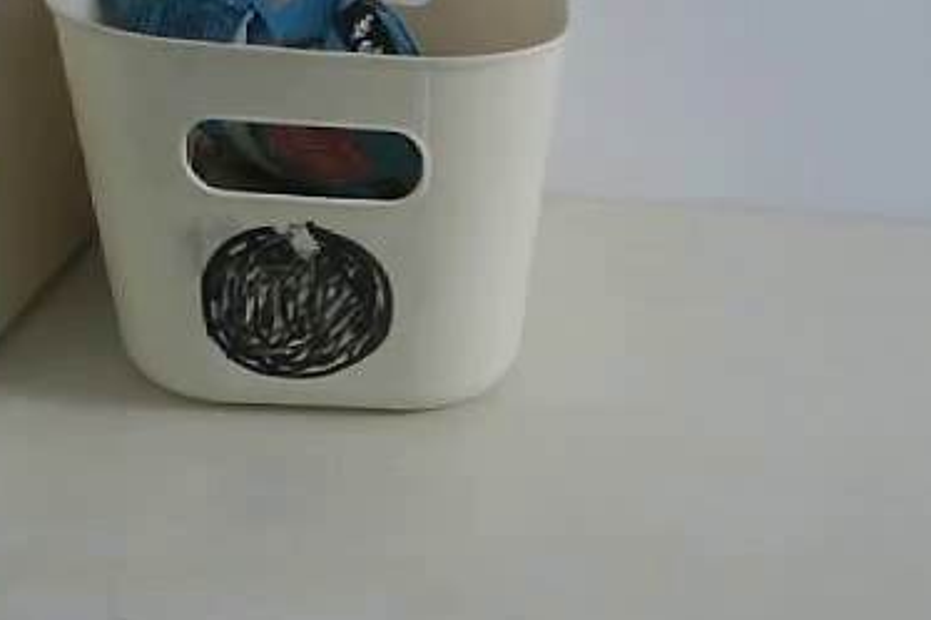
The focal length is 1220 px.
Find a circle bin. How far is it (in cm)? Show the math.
Location: (419, 322)
Endpoints: (88, 164), (543, 164)
Apparent size = 543 - 88 = 455 px
Physical size ≈ 15.7 cm
Distance from the camera = focal length · physical size / apparent size = 1220 · 15.7 / 455 = 42.1 cm
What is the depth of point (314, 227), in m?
0.42
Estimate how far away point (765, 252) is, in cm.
63.0
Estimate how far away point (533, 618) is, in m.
0.39
